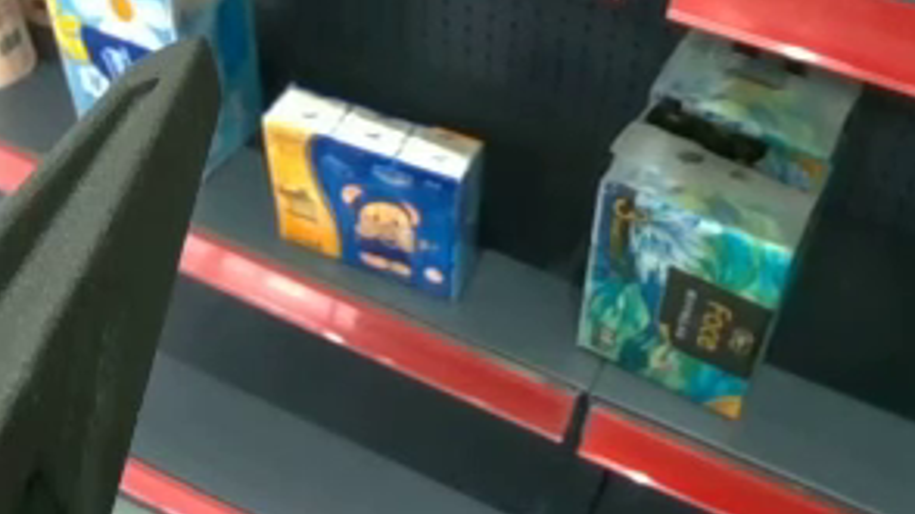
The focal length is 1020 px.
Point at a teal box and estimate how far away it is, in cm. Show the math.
Position in the image: (760, 107)
Edges: (661, 73), (839, 139)
Span in pixels = sqrt((839 - 661)^2 + (139 - 73)^2) = 190 px
Physical span ≈ 13.3 cm
Distance = focal length * physical span / span in pixels = 1020 * 13.3 / 190 = 71.4 cm
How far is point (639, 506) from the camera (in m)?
1.092
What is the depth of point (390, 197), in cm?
75.4
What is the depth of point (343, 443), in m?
1.107
